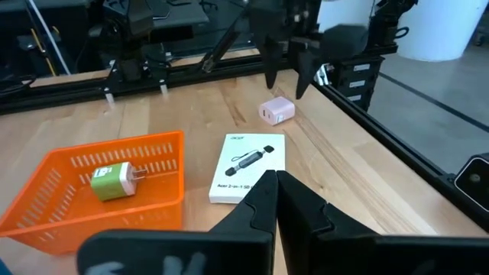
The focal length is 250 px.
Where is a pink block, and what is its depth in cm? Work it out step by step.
Pixel: (277, 109)
Edges: (261, 117), (292, 103)
Span in the image = sqrt((292 - 261)^2 + (117 - 103)^2) = 34 px
Physical span ≈ 5.7 cm
Distance = focal length * physical span / span in the image = 250 * 5.7 / 34 = 41.9 cm
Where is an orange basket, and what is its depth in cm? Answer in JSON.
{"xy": [56, 214], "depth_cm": 25.9}
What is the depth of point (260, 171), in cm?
29.8
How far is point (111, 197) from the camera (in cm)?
28.1
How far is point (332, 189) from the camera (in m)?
0.292
